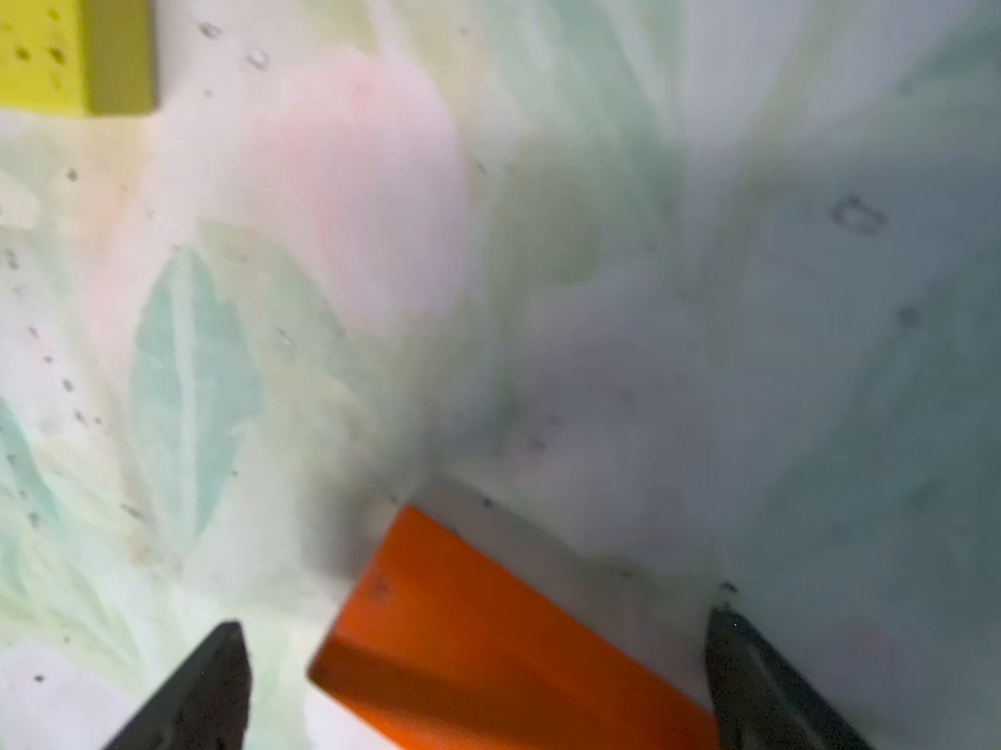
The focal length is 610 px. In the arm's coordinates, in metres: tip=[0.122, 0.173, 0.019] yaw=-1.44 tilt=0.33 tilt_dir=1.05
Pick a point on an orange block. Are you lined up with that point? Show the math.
Orange block: at (523, 709)
Going straight down, the gripper lands at: (460, 636)
Gap right in the picture ≈ 0.010 m
Gap up in the picture ≈ -0.006 m
Picture right, in the arm's axes = (cos(yaw), sin(yaw)) = (cos(-1.44), sin(-1.44)) = (0.130, -0.991)
Picture up, in the arm's axes = (-sin(yaw), cos(yaw)) = (0.991, 0.130)
Move = gap right · picture right + gap up · picture up = 0.010 · (0.130, -0.991) + (-0.006) · (0.991, 0.130) = (-0.005, -0.011) m
Target = tip + move = (0.122, 0.173) + (-0.005, -0.011) = (0.117, 0.162) m
Length of the move = √((-0.005)² + (-0.011)²) = 0.012 m
Lined up (within 0.02 m)? 0.012 < 0.02, so yes
